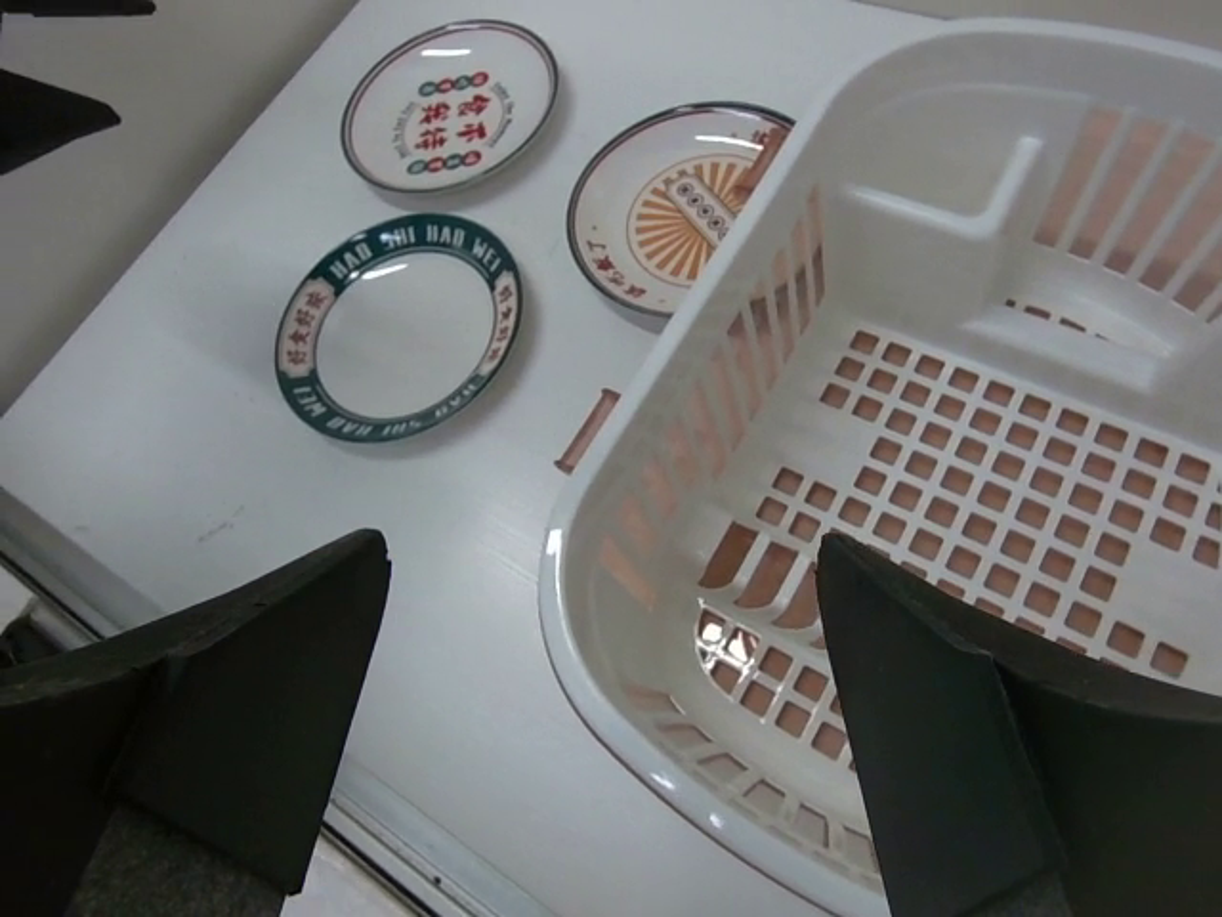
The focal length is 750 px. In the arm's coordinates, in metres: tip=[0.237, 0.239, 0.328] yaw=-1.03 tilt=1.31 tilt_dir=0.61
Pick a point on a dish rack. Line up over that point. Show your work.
Dish rack: pixel (944, 352)
Spot straight below the gripper: (738, 708)
Offset right in the picture ~ 0.140 m
Offset up in the picture ~ 0.212 m
Picture right, in the arm's axes = (cos(yaw), sin(yaw)) = (cos(-1.03), sin(-1.03)) = (0.515, -0.857)
Picture up, in the arm's axes = (-sin(yaw), cos(yaw)) = (0.857, 0.515)
Move = offset right * picture right + offset up * picture up = 0.140 * (0.515, -0.857) + 0.212 * (0.857, 0.515) = (0.254, -0.011) m
Goal = tip + move = (0.237, 0.239) + (0.254, -0.011) = (0.491, 0.228) m
Distance to move = sqrt(0.254**2 + (-0.011)**2) = 0.254 m
Already lined up (within 0.02 m)? 0.254 >= 0.02, so no
